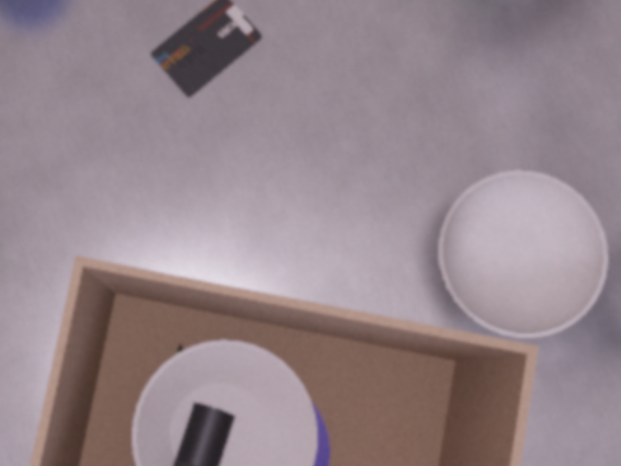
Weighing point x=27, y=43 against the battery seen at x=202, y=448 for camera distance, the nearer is the battery seen at x=202, y=448.
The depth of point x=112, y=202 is 92 centimeters.
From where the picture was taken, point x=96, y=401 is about 89 centimeters away.
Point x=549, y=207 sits 93 centimeters from the camera.
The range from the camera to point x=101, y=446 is 89 centimeters.
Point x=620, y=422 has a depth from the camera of 93 centimeters.
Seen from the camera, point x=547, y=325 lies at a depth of 90 centimeters.
